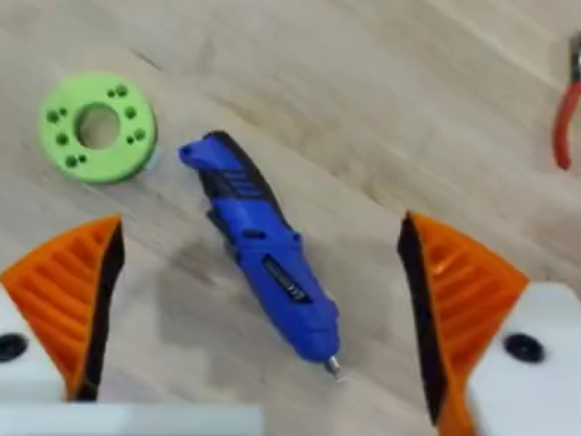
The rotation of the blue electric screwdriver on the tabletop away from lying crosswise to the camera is 59°.
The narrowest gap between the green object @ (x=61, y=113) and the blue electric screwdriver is 2.2 cm.
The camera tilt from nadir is 11°.
